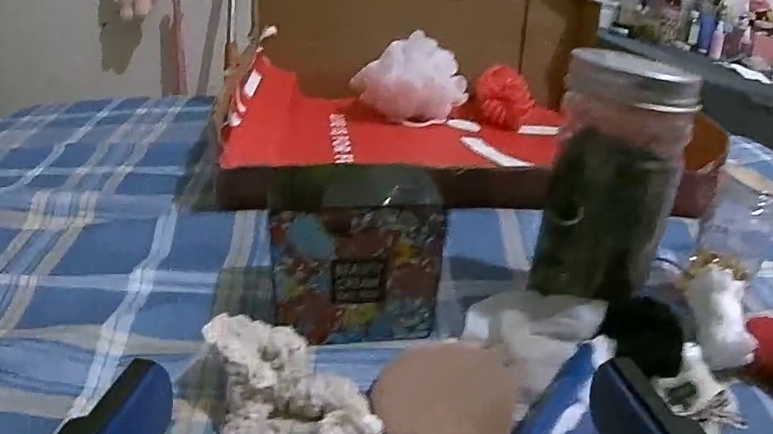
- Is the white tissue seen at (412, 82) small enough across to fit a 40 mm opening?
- No.
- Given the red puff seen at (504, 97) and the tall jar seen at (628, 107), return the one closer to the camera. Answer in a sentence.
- In this photo, of the red puff seen at (504, 97) and the tall jar seen at (628, 107), the one closer to the camera is the tall jar.
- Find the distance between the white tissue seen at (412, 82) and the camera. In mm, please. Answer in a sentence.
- Seen from the camera, the white tissue seen at (412, 82) lies at a depth of 428 mm.
